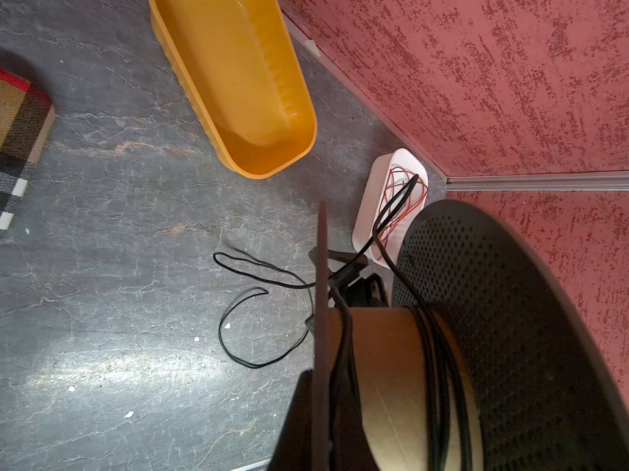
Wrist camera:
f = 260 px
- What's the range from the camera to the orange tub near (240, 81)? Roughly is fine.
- Its depth is about 0.40 m.
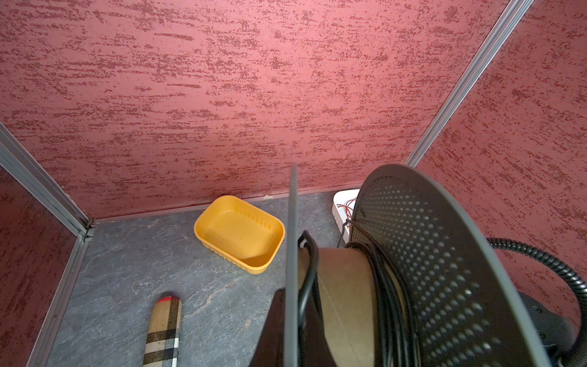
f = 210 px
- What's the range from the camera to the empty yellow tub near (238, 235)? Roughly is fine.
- Its depth is about 0.65 m.
